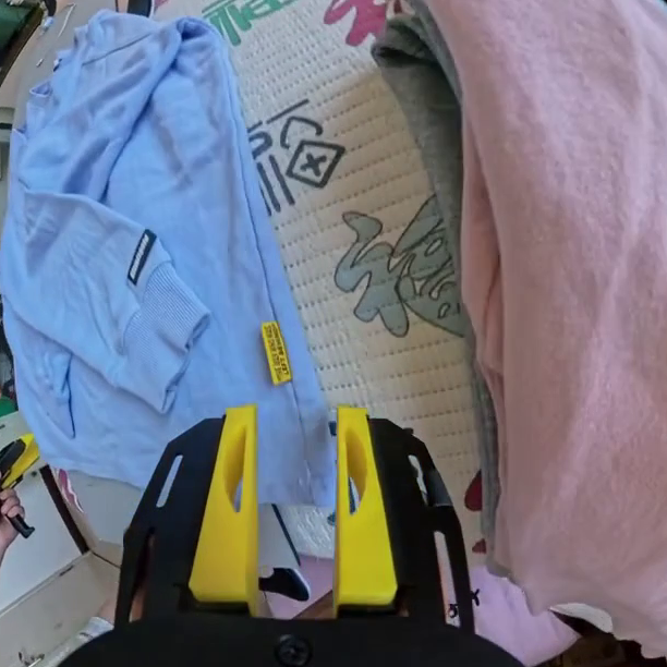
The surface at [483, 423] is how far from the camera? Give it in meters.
Roughly 0.20 m from the viewpoint.
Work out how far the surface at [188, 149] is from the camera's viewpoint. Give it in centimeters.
Around 25 cm.
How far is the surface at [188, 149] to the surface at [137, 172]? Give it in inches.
Looks like 3 in.
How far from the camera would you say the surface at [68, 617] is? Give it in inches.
I'd estimate 42 in.
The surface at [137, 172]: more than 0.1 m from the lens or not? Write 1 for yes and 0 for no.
1
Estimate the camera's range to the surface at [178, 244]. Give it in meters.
Around 0.26 m.
